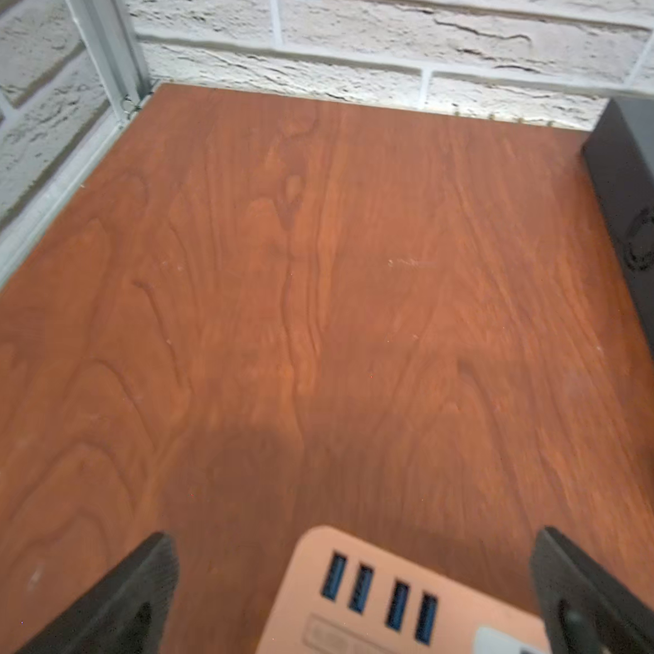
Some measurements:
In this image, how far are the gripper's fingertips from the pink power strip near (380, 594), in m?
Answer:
0.036
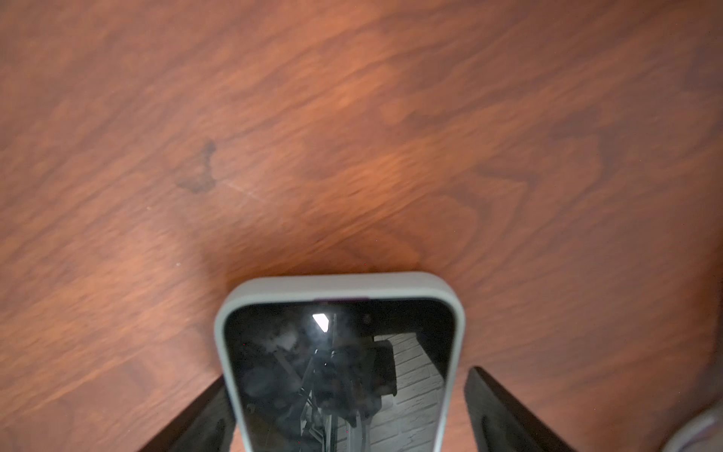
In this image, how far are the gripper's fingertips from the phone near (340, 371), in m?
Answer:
0.017
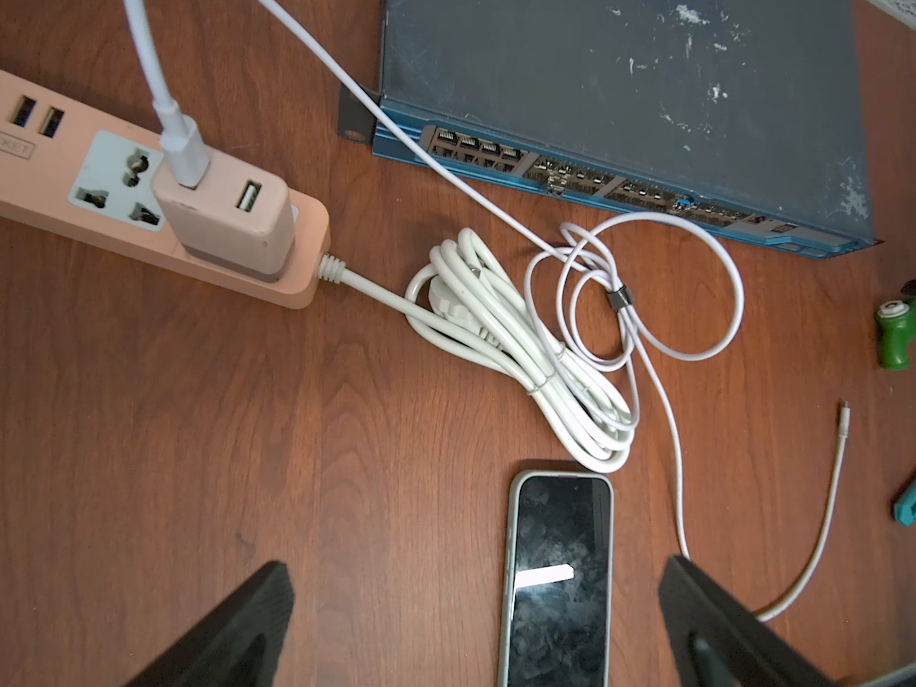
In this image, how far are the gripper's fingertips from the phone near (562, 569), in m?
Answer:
0.182
